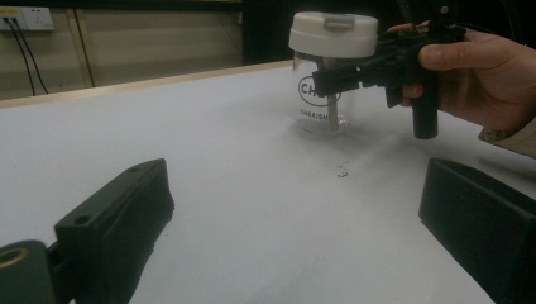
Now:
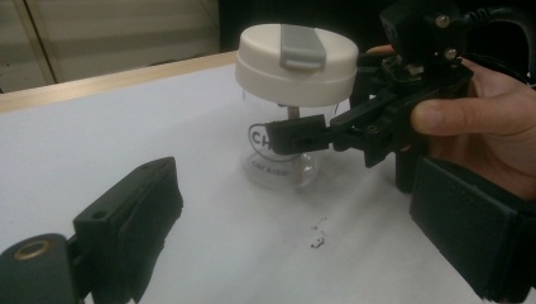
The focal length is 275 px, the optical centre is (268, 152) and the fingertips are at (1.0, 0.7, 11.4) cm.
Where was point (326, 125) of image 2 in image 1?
[357, 69]
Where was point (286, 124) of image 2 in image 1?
[328, 69]
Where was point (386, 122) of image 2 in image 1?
[400, 58]
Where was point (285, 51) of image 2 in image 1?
[326, 17]
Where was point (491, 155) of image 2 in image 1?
[485, 93]
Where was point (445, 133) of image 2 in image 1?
[444, 67]
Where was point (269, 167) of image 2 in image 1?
[314, 112]
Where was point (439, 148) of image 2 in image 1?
[446, 97]
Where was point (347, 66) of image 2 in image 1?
[370, 29]
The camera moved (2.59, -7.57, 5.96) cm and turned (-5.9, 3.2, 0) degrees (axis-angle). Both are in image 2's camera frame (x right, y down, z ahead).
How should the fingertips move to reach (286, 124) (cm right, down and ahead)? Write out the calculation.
Same point in image 1: (328, 69)
Lens distortion: small
Without the rotation = (328, 69) rotated by (5.9, -3.2, 0) degrees = (314, 38)
Disparity in y = 38 - 124 = -86 px
Pixels from centre = 38 - 152 = -114 px
Depth = (focal length × move down - pixels from centre × move ahead) / disparity = (275 × (-7.57) - (-114) × 5.96) / (-86) = (-2081.75 - (-679.44)) / (-86) = -1402.31 / (-86) = 16.3 cm
Right of the camera = (x - centre x) × depth / focal length = (286 - 268) × 16.3 / 275 = 1.1 cm
Down from the camera = (y - centre y) × depth / focal length = (124 - 152) × 16.3 / 275 = -1.7 cm
Offset = (right, down, depth) - fingertips = (1.1, -1.7, 16.3) - (1.0, 0.7, 11.4) = (0.1, -2.4, 4.9) cm
Would the fingertips close on that exact spot? no
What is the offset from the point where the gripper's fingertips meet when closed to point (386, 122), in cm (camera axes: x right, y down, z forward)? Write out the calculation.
Same point in image 1: (400, 58)
Lens distortion: small
Without the rotation = (400, 58) rotated by (5.9, -3.2, 0) degrees = (387, 28)
Disparity in y = 28 - 122 = -94 px
Pixels from centre = 28 - 152 = -124 px
Depth = (focal length × move down - pixels from centre × move ahead) / disparity = (275 × (-7.57) - (-124) × 5.96) / (-94) = (-2081.75 - (-739.04)) / (-94) = -1342.71 / (-94) = 14.3 cm
Right of the camera = (x - centre x) × depth / focal length = (386 - 268) × 14.3 / 275 = 6.1 cm
Down from the camera = (y - centre y) × depth / focal length = (122 - 152) × 14.3 / 275 = -1.6 cm
Offset = (right, down, depth) - fingertips = (6.1, -1.6, 14.3) - (1.0, 0.7, 11.4) = (5.1, -2.3, 2.9) cm
Would the fingertips close on that exact spot? no
